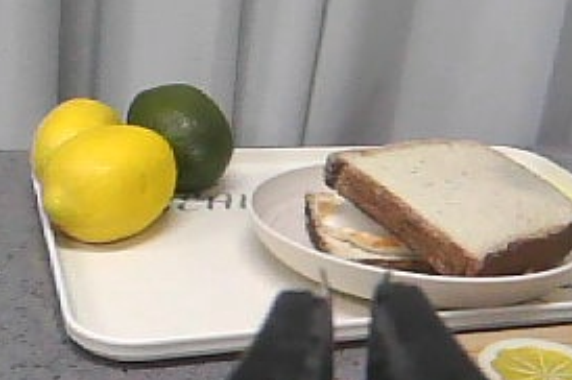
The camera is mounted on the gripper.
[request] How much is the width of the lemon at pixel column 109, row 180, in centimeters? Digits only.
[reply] 7.2
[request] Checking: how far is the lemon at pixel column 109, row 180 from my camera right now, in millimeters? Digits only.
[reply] 543
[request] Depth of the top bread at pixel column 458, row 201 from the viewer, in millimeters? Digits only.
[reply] 541
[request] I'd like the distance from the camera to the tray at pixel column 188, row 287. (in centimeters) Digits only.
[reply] 52.6
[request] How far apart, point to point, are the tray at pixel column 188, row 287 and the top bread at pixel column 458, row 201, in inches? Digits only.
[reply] 5.8
